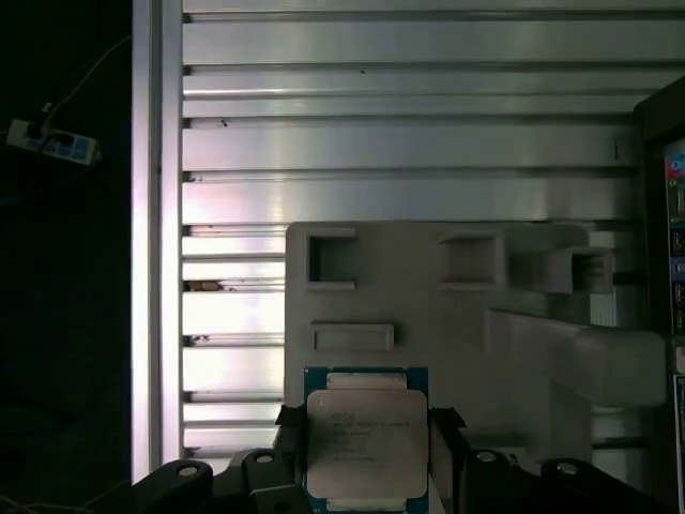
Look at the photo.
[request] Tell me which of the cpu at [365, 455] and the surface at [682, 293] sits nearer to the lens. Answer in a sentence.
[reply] Looking at the cpu at [365, 455] and the surface at [682, 293], the camera sits closer to the cpu at [365, 455].
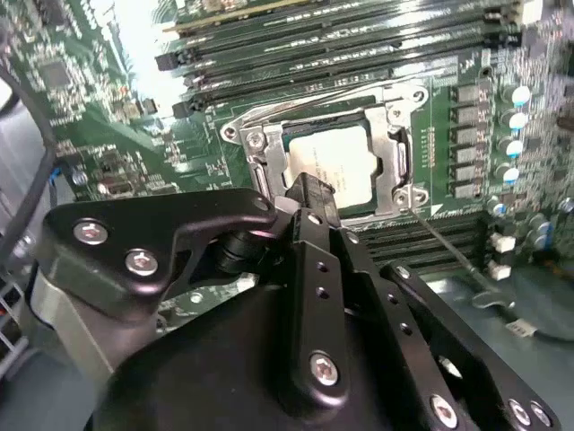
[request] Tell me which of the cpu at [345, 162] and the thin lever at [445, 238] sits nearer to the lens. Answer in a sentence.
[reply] Looking at the cpu at [345, 162] and the thin lever at [445, 238], the camera sits closer to the cpu.
